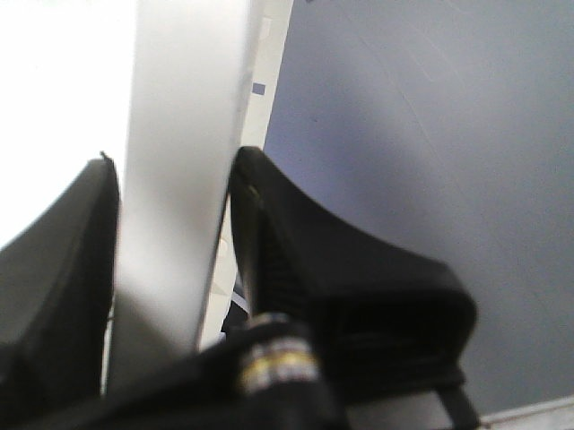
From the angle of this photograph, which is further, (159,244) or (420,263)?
(159,244)

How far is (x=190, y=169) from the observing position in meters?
0.100

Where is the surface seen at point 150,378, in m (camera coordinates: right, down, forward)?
(-0.017, 0.022, 0.056)

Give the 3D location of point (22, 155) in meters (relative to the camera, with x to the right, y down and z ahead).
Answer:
(-0.163, -0.028, 0.278)

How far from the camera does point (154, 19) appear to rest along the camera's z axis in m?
0.088

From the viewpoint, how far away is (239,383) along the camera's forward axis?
59mm

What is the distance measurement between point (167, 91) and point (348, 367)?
6.6 centimetres

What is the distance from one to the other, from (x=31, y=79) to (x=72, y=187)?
0.193 meters

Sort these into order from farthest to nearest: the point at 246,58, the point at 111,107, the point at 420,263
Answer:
the point at 111,107 → the point at 246,58 → the point at 420,263

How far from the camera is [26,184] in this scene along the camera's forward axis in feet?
0.943

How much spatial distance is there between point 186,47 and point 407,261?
60mm

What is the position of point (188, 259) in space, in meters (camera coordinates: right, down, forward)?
(-0.022, 0.014, 0.102)

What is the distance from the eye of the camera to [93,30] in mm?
263

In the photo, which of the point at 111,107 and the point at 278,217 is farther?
the point at 111,107

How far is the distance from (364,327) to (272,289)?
0.027 meters

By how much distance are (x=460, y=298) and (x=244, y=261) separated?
0.197 feet

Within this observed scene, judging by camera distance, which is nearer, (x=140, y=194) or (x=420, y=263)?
(x=420, y=263)

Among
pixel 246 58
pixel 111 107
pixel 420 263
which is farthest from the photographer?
pixel 111 107

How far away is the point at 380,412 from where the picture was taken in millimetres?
60

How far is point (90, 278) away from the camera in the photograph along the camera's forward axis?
8.6 centimetres

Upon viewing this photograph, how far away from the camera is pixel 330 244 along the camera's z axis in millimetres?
74

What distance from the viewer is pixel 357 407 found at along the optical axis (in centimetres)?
6.1

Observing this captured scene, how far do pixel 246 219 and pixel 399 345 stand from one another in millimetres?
50
